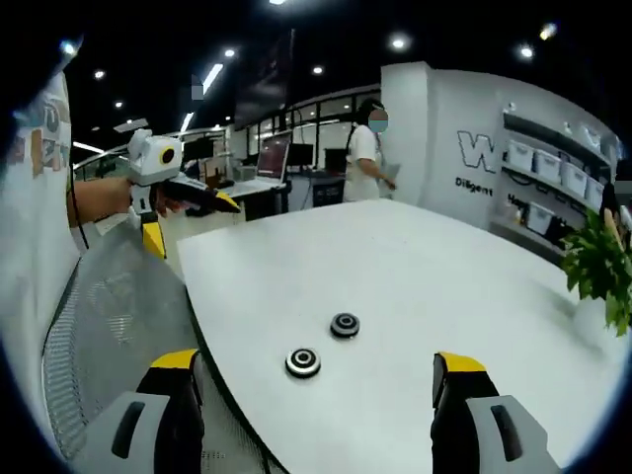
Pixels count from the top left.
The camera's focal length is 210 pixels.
depth of the point at <355, 398>: 187 millimetres
the point at <483, 292> range from camera: 342 millimetres
distance from the point at <479, 304> to the point at <217, 255>: 625 millimetres
the point at <400, 274> distance from lens: 425 millimetres
the point at <324, 123>–the point at <483, 292> distance: 3831 millimetres
the point at <324, 123> camera distance: 3310 millimetres
farther target (the point at <410, 366>, the point at <217, 255>): The point at <217, 255>
